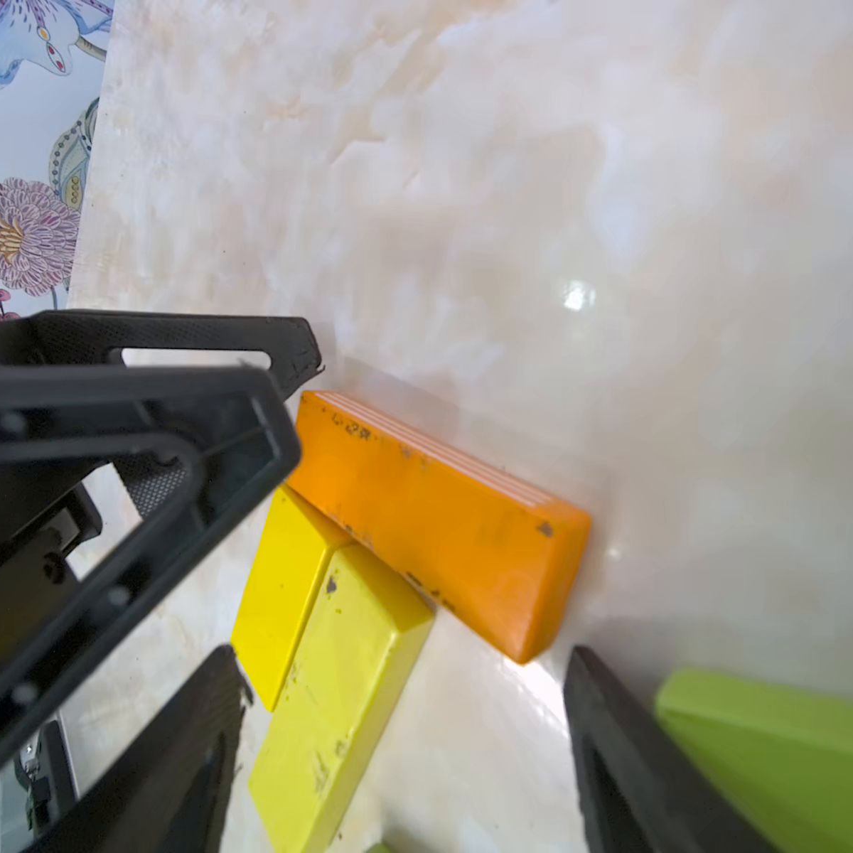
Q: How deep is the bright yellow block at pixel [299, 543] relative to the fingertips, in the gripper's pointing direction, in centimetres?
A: The bright yellow block at pixel [299, 543] is 4.5 cm ahead.
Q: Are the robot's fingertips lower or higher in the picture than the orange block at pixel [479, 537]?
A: In the picture, the robot's fingertips appear lower than the orange block at pixel [479, 537].
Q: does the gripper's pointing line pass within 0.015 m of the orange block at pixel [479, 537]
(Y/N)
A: N
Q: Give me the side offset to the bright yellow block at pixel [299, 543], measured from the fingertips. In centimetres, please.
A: Estimate: 3.3 cm left.
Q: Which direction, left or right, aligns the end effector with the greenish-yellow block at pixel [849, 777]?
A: Pretty sure it's right.
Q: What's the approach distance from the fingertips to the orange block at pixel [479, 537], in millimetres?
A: About 14 mm along the axis.
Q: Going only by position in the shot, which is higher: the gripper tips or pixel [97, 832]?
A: The gripper tips are higher in the shot.
